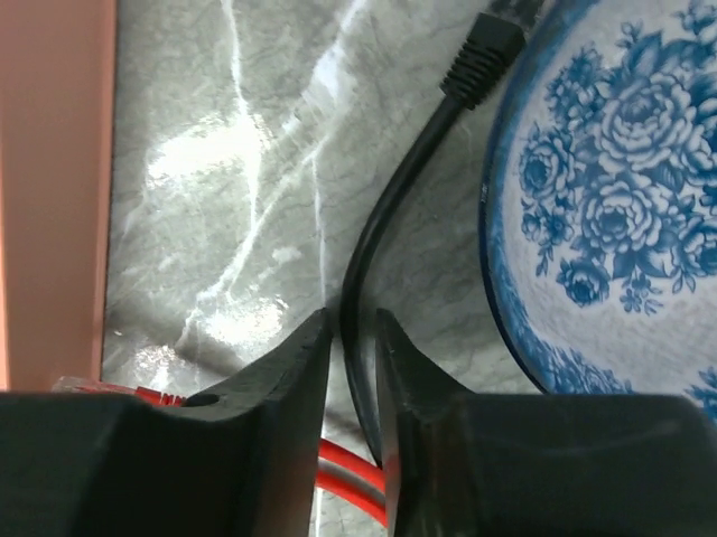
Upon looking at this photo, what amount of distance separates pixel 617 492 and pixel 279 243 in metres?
0.12

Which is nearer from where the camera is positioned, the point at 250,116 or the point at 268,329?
the point at 250,116

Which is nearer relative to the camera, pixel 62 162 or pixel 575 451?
pixel 575 451

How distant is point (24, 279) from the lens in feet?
0.36

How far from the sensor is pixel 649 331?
126mm

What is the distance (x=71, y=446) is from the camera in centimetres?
3.2

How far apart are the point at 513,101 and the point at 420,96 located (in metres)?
0.05

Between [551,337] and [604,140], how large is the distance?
60mm

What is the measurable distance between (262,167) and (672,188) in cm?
12.3

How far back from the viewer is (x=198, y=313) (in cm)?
15.0

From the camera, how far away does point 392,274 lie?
147mm

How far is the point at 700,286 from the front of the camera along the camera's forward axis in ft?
0.43

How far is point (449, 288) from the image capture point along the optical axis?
0.489ft

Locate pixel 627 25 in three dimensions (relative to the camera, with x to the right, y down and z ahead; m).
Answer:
(0.062, -0.058, 0.104)

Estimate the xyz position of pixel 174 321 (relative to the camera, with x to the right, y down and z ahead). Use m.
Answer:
(-0.066, 0.019, 0.150)

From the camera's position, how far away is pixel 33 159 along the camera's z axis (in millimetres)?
104

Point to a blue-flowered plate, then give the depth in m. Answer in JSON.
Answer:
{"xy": [616, 201], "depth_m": 0.130}

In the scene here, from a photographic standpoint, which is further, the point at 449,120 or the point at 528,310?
the point at 449,120

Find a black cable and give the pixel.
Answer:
(356, 270)
